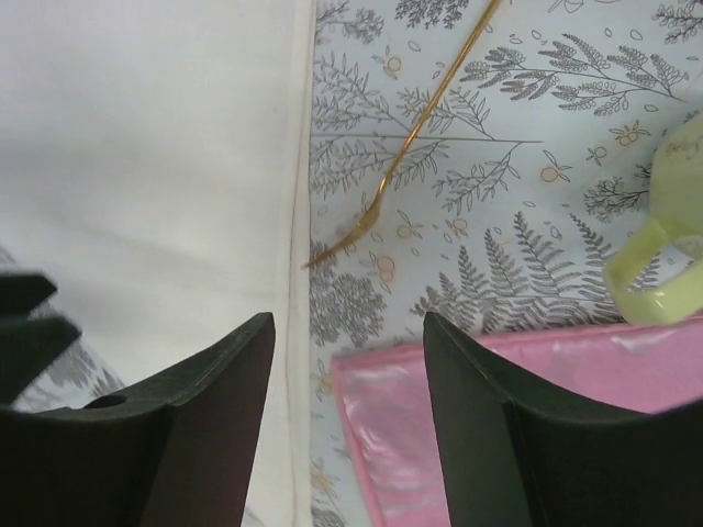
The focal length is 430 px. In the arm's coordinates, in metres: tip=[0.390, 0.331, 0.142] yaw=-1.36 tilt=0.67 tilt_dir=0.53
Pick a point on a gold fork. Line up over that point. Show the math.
Gold fork: pixel (369, 219)
Going straight down, the gripper lands at: (400, 250)
Error right in the image ≈ -0.020 m
Error up in the image ≈ 0.020 m
Image right, in the arm's axes = (cos(yaw), sin(yaw)) = (cos(-1.36), sin(-1.36)) = (0.209, -0.978)
Image up, in the arm's axes = (-sin(yaw), cos(yaw)) = (0.978, 0.209)
Move = error right × image right + error up × image up = -0.020 × (0.209, -0.978) + 0.020 × (0.978, 0.209) = (0.015, 0.024) m
Goal = tip + move = (0.390, 0.331) + (0.015, 0.024) = (0.405, 0.355) m
Length of the move = √(0.015² + 0.024²) = 0.028 m
Lined up before moving (within 0.02 m)? 0.028 ≥ 0.02, so no
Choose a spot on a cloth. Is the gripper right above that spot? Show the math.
Cloth: pixel (519, 189)
Going straight down, the gripper lands at: (400, 250)
Error right in the image ≈ 0.067 m
Error up in the image ≈ 0.040 m
Image right, in the arm's axes = (cos(yaw), sin(yaw)) = (cos(-1.36), sin(-1.36)) = (0.209, -0.978)
Image up, in the arm's axes = (-sin(yaw), cos(yaw)) = (0.978, 0.209)
Move = error right × image right + error up × image up = 0.067 × (0.209, -0.978) + 0.040 × (0.978, 0.209) = (0.053, -0.057) m
Goal = tip + move = (0.390, 0.331) + (0.053, -0.057) = (0.443, 0.274) m
Length of the move = √(0.053² + (-0.057)²) = 0.078 m
Lined up (within 0.02 m)? 0.078 ≥ 0.02, so no
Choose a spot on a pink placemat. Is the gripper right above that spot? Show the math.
Pink placemat: pixel (640, 368)
Going straight down, the gripper lands at: (400, 250)
Error right in the image ≈ 0.138 m
Error up in the image ≈ -0.056 m
Image right, in the arm's axes = (cos(yaw), sin(yaw)) = (cos(-1.36), sin(-1.36)) = (0.209, -0.978)
Image up, in the arm's axes = (-sin(yaw), cos(yaw)) = (0.978, 0.209)
Move = error right × image right + error up × image up = 0.138 × (0.209, -0.978) + (-0.056) × (0.978, 0.209) = (-0.026, -0.147) m
Goal = tip + move = (0.390, 0.331) + (-0.026, -0.147) = (0.364, 0.184) m
Length of the move = √((-0.026)² + (-0.147)²) = 0.149 m
Lined up (within 0.02 m)? 0.149 ≥ 0.02, so no
